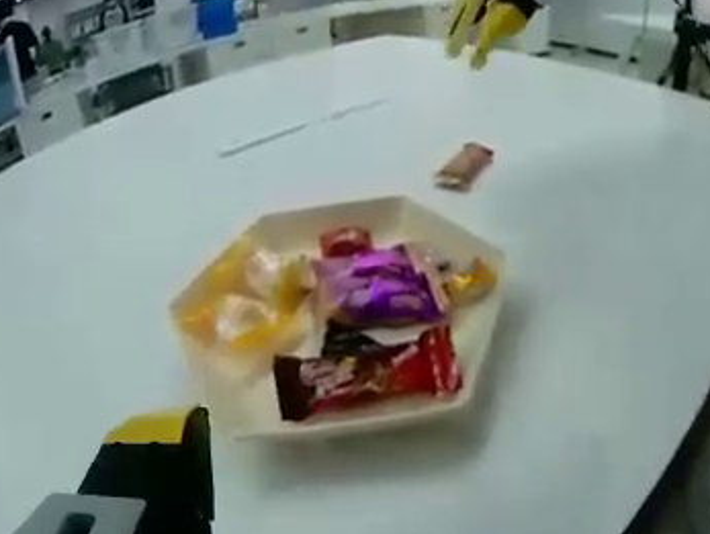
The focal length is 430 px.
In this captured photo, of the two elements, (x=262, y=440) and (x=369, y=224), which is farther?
(x=369, y=224)

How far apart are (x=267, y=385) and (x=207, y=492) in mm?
150

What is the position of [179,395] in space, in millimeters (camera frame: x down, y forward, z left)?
(82, 253, 115)

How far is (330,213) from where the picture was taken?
34.2 cm

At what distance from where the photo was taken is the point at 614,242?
0.30m

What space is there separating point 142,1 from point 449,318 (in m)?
6.99

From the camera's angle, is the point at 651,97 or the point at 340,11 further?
the point at 340,11

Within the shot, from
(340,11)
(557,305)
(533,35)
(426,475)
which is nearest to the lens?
(426,475)

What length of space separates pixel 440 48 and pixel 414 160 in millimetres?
713

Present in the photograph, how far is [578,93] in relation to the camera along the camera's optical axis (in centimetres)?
62.4

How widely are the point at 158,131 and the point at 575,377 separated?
781 mm

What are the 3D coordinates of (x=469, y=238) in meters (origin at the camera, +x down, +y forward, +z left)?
(-0.019, 0.284, -0.077)

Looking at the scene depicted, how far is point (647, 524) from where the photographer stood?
0.14 m

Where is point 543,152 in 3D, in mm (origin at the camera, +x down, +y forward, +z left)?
(-131, 448, -212)

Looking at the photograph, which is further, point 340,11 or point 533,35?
point 533,35

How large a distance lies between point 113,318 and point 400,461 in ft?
0.85

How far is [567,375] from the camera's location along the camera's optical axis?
220 mm

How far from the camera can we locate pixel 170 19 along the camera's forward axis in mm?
2033

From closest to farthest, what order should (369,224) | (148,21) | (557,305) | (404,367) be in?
(404,367), (557,305), (369,224), (148,21)

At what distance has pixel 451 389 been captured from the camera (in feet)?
0.69

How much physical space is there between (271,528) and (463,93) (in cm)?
66.7

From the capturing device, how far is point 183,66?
2.57 metres

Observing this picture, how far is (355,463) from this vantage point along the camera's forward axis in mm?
204
